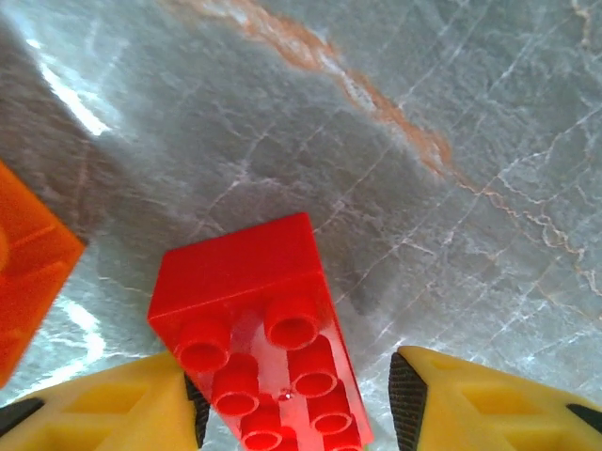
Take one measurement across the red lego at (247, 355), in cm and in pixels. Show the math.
Physical size ≈ 2.8 cm
Edges: (188, 373), (340, 328)
Size in pixels = √((340 − 188)² + (373 − 328)²) = 159 px
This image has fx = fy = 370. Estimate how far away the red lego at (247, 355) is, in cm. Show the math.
Distance from the camera = focal length × physical size / size in pixels = 370 × 2.8 / 159 = 6.5 cm
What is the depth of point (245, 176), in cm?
7.1
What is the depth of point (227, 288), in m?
0.062
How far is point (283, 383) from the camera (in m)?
0.077
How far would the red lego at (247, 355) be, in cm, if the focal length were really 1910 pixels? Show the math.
Distance from the camera = focal length × physical size / size in pixels = 1910 × 2.8 / 159 = 33.6 cm
